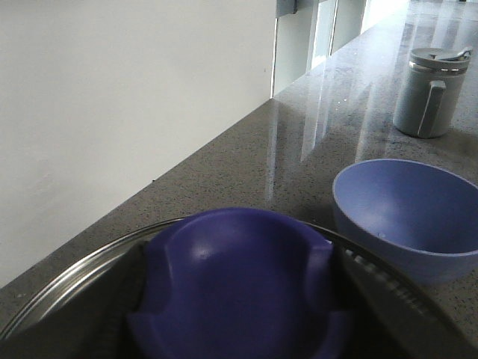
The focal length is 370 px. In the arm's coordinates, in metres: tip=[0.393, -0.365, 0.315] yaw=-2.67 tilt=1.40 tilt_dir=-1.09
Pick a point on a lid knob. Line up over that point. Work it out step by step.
Lid knob: at (239, 284)
Where the gripper would land: (238, 269)
Offset right in the picture ~ 0.001 m
Offset up in the picture ~ -0.009 m
Picture right, in the arm's axes = (cos(yaw), sin(yaw)) = (cos(-2.67), sin(-2.67)) = (-0.891, -0.454)
Picture up, in the arm's axes = (-sin(yaw), cos(yaw)) = (0.454, -0.891)
Move = offset right * picture right + offset up * picture up = 0.001 * (-0.891, -0.454) + (-0.009) * (0.454, -0.891) = (-0.005, 0.008) m
Goal = tip + move = (0.393, -0.365) + (-0.005, 0.008) = (0.388, -0.357) m
Distance to move = sqrt((-0.005)**2 + 0.008**2) = 0.009 m
Lined up before moving (within 0.02 m)? 0.009 < 0.02, so yes
